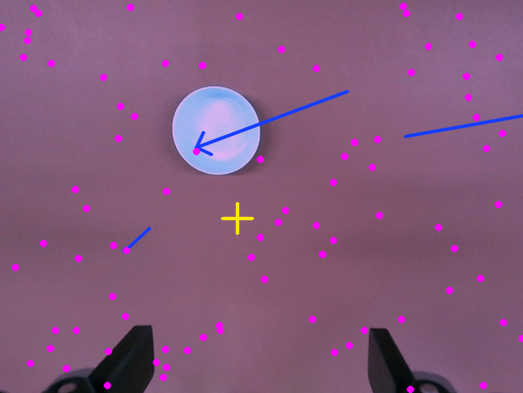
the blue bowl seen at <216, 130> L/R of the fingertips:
left
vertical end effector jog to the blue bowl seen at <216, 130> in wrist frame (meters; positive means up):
+0.122
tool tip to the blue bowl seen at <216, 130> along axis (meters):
0.398
